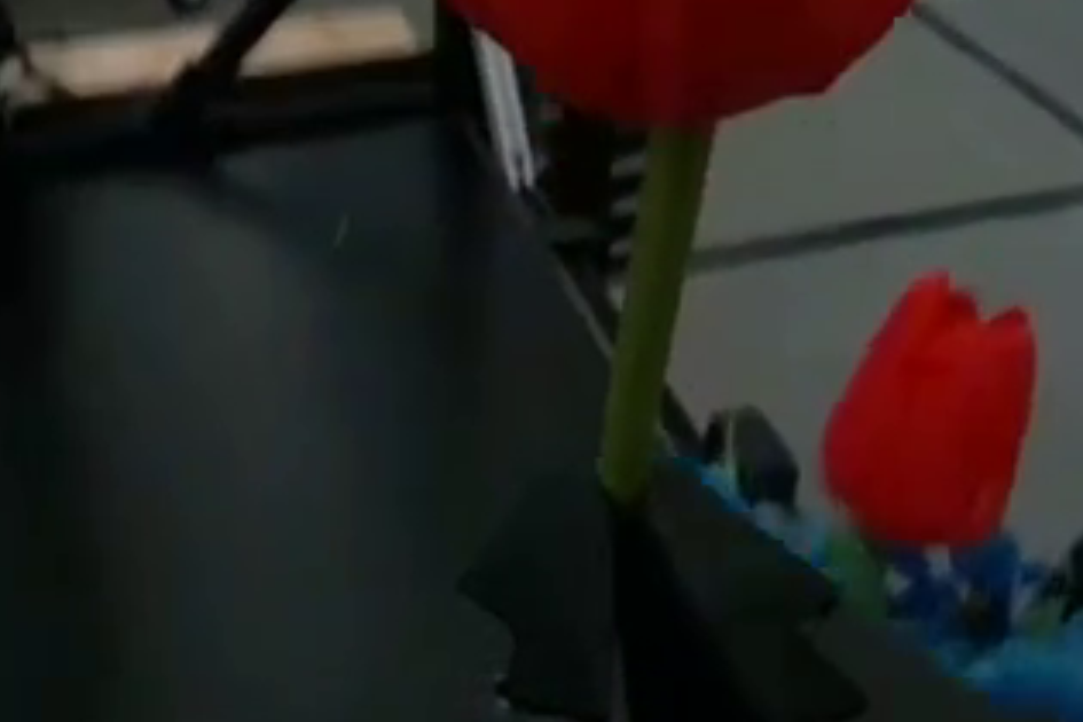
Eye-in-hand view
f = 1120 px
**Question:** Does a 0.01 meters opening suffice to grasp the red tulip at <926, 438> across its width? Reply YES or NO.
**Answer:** NO

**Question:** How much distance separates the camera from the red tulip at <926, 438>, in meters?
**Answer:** About 0.182 meters

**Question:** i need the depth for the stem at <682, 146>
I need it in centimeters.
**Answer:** About 8.9 centimeters

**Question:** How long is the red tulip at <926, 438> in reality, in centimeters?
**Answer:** About 4.4 centimeters

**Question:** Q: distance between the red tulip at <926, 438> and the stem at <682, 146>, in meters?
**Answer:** About 0.113 meters

